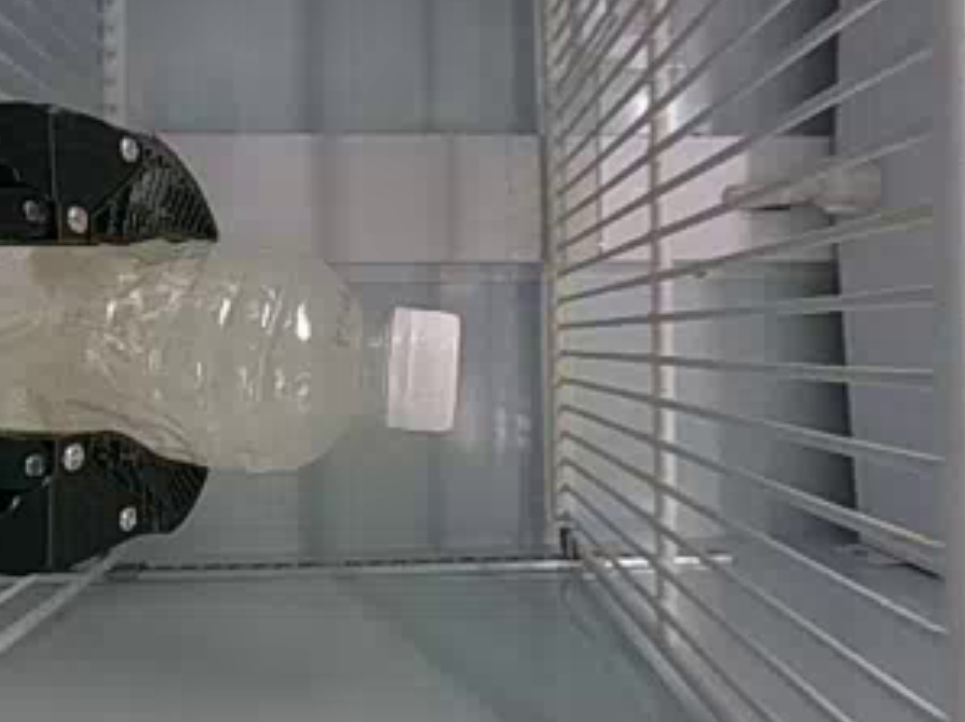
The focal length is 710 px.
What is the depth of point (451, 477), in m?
0.477
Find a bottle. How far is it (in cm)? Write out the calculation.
Location: (205, 348)
Endpoints: (147, 445), (165, 245)
Size in pixels = √((165 − 147)² + (445 − 245)²) = 201 px
Real size ≈ 4.4 cm
Depth = focal length × real size ÷ size in pixels = 710 × 4.4 ÷ 201 = 15.5 cm
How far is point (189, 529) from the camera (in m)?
0.461
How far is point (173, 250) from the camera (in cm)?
15.7
